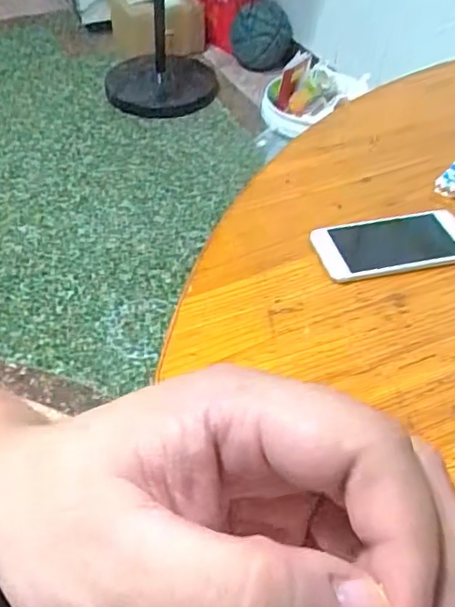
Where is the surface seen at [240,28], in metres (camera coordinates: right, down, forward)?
(0.042, -0.961, 2.195)

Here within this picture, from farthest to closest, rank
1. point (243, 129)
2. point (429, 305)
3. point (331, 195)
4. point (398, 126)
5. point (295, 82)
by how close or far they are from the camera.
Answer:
1. point (243, 129)
2. point (295, 82)
3. point (398, 126)
4. point (331, 195)
5. point (429, 305)

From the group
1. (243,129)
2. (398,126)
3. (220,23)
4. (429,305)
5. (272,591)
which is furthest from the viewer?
(220,23)

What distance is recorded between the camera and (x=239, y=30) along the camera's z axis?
2.203 metres

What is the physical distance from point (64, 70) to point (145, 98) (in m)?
0.380

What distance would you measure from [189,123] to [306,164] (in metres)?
1.564

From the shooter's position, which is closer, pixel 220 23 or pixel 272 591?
pixel 272 591

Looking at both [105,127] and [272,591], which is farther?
[105,127]

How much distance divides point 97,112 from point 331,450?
2.211 m

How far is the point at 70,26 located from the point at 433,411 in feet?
8.734

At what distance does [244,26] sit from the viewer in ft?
7.134

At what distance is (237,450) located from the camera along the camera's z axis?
0.143 metres

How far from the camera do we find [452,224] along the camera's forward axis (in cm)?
54.2

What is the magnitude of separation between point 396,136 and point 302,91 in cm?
99.9

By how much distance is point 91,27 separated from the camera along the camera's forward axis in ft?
8.389

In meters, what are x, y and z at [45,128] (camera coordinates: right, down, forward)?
(-0.627, -0.597, 2.077)

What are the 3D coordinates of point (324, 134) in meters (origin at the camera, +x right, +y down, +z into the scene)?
(0.102, -0.176, 0.649)

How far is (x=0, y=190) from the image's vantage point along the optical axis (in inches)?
72.10

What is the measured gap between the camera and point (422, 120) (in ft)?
2.200

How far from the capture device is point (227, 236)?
54.0 centimetres

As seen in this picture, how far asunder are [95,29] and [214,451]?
2.738 metres

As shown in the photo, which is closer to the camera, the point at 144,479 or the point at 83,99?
the point at 144,479

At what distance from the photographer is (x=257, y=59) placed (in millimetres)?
2274
